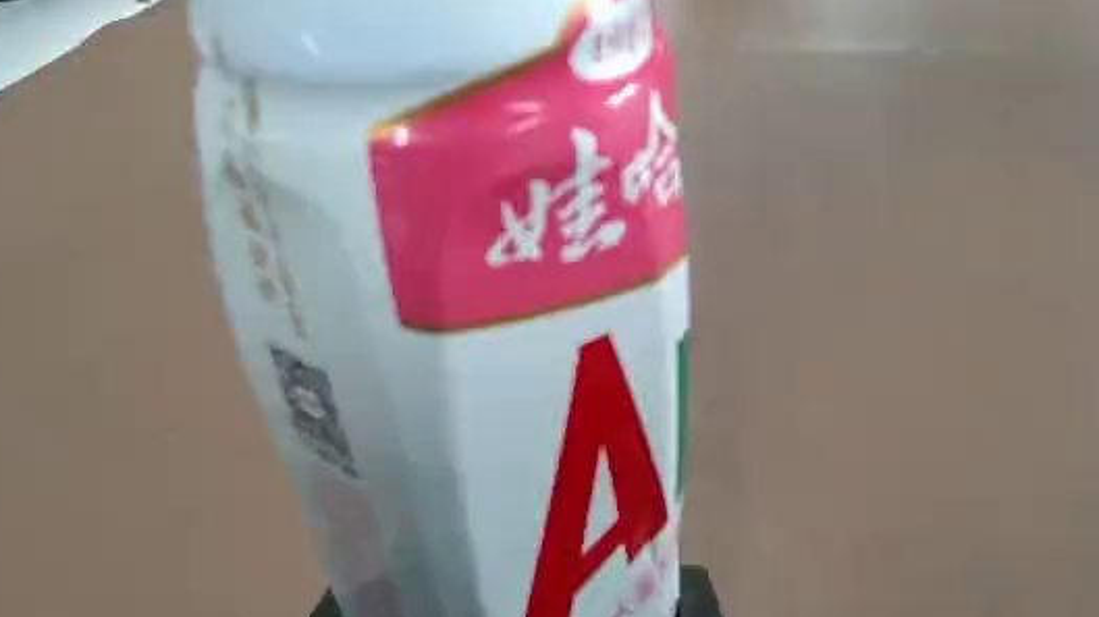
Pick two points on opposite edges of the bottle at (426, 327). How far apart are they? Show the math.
Actual size ≈ 4.8 cm
Edges: (235, 338), (687, 314)
Size in the image = √((687 − 235)² + (338 − 314)²) = 453 px
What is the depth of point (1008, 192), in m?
0.346
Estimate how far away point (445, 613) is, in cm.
9.5
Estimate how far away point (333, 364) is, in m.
0.078
